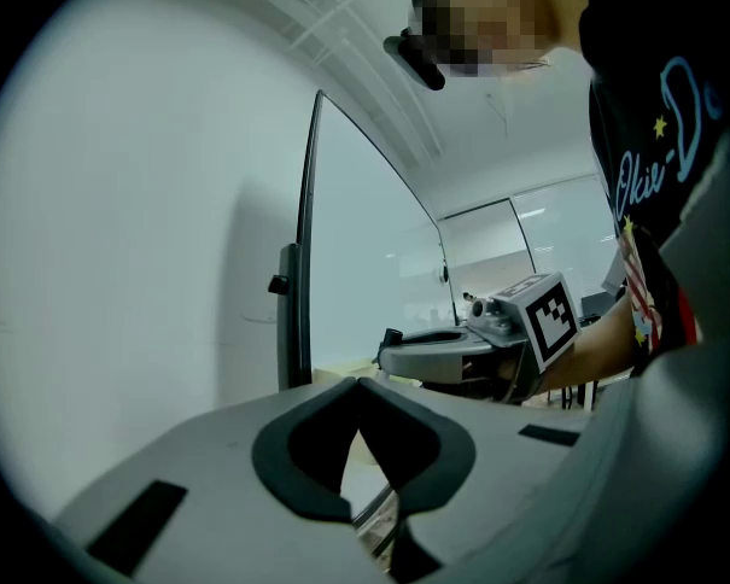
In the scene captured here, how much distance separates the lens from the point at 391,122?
1616 mm

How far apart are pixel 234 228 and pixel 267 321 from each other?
278 mm

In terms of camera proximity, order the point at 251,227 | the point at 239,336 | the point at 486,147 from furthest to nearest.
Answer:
1. the point at 486,147
2. the point at 251,227
3. the point at 239,336

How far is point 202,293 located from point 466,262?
242.6 centimetres

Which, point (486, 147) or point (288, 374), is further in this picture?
point (486, 147)

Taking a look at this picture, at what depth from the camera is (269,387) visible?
16.86 inches

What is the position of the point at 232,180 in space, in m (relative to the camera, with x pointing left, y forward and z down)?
(0.401, 0.420, -0.337)

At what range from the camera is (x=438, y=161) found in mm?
2164

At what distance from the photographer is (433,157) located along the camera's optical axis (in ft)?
7.223

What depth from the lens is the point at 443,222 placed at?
2.176 meters

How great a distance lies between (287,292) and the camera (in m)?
0.213

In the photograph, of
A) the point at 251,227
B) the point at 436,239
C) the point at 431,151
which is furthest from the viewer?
the point at 431,151

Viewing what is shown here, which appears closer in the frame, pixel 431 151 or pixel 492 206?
pixel 492 206

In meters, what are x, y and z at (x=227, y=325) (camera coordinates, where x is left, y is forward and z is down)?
(0.336, 0.378, 0.084)

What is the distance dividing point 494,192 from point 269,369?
8.693 ft

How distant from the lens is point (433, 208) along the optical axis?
86.28 inches

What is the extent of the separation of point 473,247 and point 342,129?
7.094 ft

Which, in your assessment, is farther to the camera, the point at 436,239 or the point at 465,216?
the point at 465,216

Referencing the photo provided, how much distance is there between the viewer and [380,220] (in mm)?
479

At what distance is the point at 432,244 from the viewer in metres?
0.959

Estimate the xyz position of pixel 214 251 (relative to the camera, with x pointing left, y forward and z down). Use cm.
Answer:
(38.1, 37.3, -10.1)

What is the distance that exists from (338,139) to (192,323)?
56.9 cm

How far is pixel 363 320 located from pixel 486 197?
7.881ft
